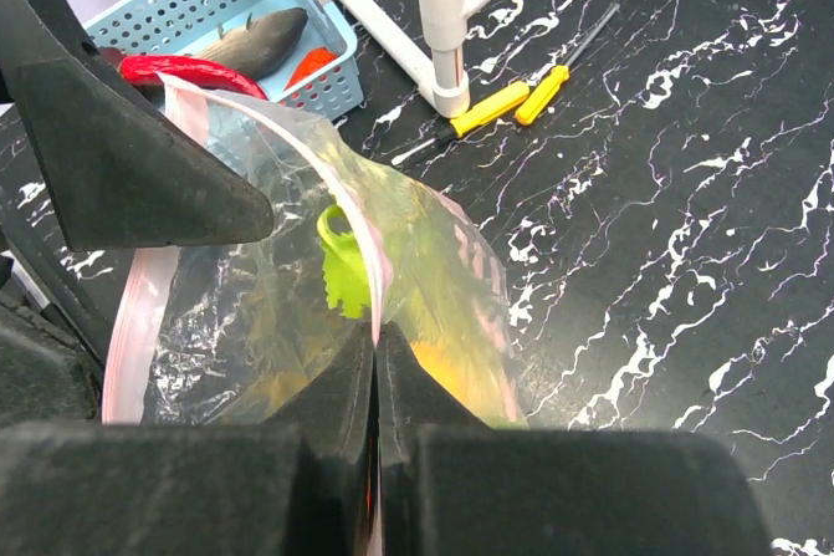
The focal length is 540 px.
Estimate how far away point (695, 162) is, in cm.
47.1
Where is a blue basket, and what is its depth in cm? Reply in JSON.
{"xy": [163, 21], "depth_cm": 58.6}
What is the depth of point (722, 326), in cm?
42.9
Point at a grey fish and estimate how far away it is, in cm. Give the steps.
Position in the image: (251, 49)
Edge pixels: (246, 23), (264, 76)
Size in the image = sqrt((264 - 246)^2 + (76 - 23)^2) = 56 px
Physical size: about 5.5 cm
Distance = focal length * physical size / size in the image = 540 * 5.5 / 56 = 53.0 cm
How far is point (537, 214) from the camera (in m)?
0.485
